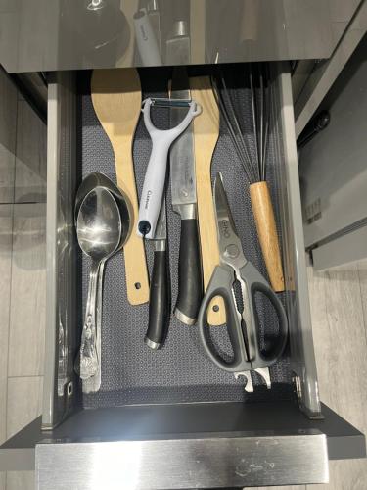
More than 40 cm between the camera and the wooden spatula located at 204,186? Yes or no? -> yes
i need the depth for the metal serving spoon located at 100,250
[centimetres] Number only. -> 61.6
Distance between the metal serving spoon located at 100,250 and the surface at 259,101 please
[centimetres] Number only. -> 24.5
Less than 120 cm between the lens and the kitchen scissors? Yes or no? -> yes
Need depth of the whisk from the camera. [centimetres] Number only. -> 64.6
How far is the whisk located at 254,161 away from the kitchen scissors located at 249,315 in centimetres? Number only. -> 16.9
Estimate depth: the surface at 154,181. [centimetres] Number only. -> 62.2
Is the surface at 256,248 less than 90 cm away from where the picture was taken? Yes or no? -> yes
